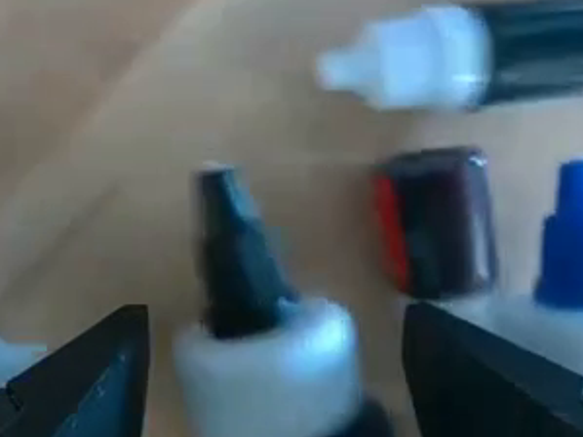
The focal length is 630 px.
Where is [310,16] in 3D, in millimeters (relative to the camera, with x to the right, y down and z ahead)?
(3, -36, 115)

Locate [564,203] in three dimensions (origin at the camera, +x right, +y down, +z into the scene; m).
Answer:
(0.047, -0.003, 0.115)

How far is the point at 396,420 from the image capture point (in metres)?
0.129

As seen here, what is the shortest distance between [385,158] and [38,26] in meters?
0.066

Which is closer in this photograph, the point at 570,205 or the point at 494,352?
the point at 494,352

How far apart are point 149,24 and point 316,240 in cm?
4.9

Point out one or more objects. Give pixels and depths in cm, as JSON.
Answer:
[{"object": "white-capped dark bottle", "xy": [466, 49], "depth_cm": 10.6}]

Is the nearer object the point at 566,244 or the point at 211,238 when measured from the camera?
the point at 211,238

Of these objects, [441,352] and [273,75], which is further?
[273,75]

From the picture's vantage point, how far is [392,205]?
0.115 meters

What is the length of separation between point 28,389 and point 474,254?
0.075 meters

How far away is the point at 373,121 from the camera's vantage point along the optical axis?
4.77 inches

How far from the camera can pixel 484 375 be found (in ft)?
0.266

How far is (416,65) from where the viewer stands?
4.17 inches

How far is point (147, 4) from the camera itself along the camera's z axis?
0.347 feet

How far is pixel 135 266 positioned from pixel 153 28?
4.1cm

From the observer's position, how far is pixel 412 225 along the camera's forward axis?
11.4 centimetres

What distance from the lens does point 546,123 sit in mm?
133
